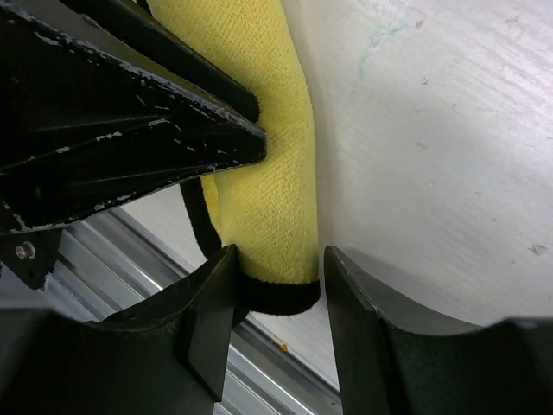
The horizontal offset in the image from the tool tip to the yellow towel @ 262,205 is 0.7 centimetres left.
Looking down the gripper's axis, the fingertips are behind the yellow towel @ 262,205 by 0.7 centimetres.
